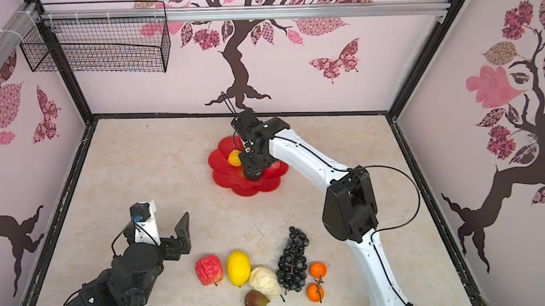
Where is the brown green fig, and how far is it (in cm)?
(255, 301), 77.3 cm
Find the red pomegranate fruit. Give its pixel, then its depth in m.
(210, 269), 0.807 m
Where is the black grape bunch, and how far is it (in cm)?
(291, 266), 84.1 cm
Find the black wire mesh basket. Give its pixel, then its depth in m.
(92, 35), 0.952 m
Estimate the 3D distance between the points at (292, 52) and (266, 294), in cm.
75.1
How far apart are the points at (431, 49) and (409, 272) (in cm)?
68.8
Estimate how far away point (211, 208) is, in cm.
98.7
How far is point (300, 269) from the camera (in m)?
0.82
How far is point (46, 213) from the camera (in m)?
1.00
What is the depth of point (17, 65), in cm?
85.9
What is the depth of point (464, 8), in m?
0.92
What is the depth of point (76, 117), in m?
1.22
